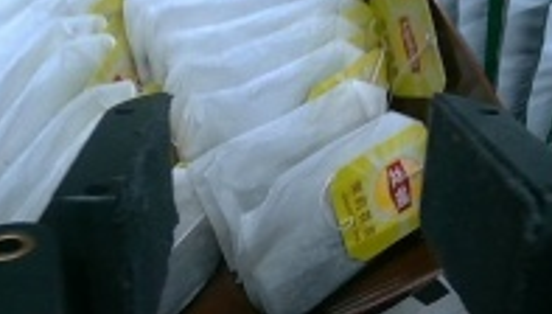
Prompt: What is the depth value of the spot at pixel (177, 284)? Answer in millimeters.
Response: 150 mm

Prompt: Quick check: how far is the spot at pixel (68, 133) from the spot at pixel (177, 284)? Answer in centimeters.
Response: 4.5 cm

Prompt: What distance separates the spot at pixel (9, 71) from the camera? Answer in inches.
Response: 5.3 in

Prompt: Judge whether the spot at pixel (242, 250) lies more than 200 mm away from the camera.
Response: no

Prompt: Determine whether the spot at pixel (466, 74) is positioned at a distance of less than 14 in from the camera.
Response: yes

